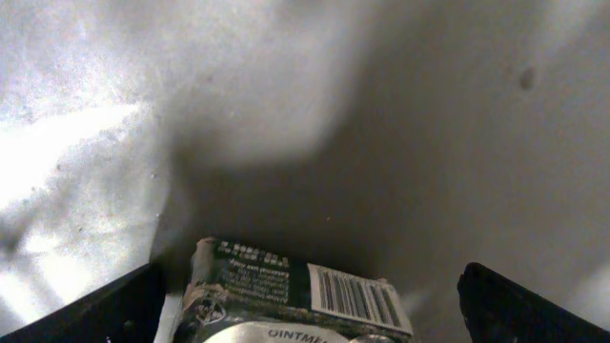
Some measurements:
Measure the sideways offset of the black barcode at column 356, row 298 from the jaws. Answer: 15 mm right
